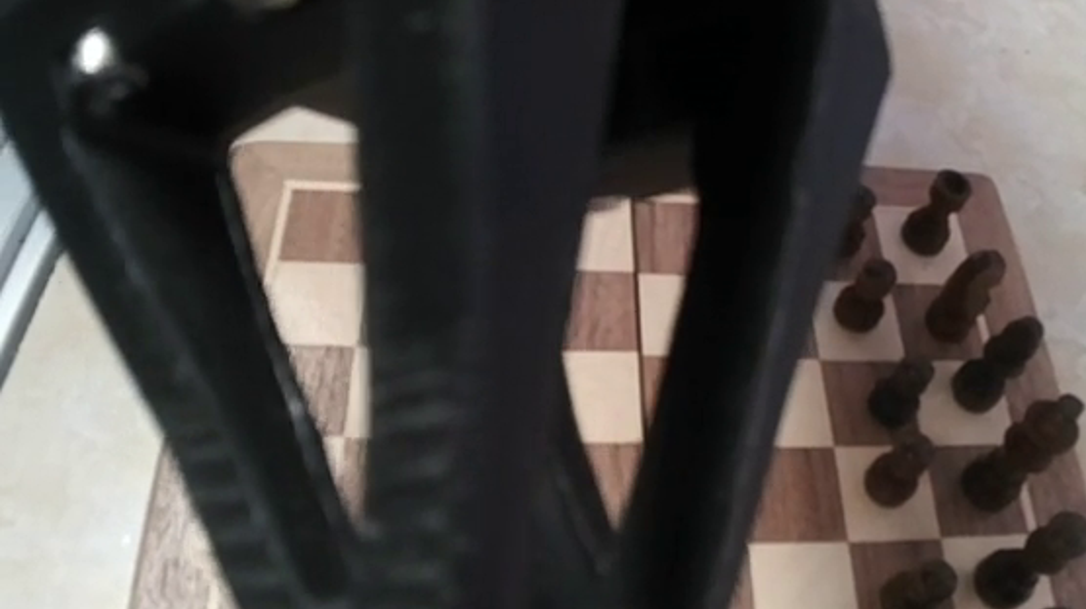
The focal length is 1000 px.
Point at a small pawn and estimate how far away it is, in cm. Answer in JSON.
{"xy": [926, 227], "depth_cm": 34.2}
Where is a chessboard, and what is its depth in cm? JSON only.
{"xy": [827, 547], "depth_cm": 27.6}
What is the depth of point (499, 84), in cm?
6.3
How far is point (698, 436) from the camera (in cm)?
9.5
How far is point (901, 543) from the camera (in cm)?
27.9
